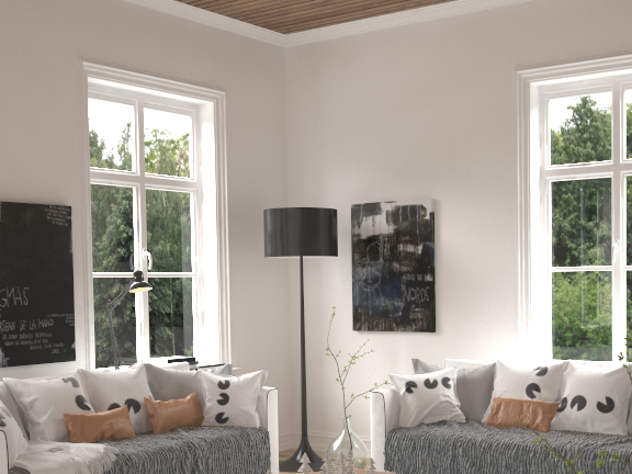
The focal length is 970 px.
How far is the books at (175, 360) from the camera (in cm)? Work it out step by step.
Opposite edges: (146, 361), (196, 360)
Real size ≈ 32.7 cm
Apparent size = √((196 - 146)² + (361 - 360)²) = 50 px
Depth = focal length · real size / apparent size = 970 · 32.7 / 50 = 634.4 cm
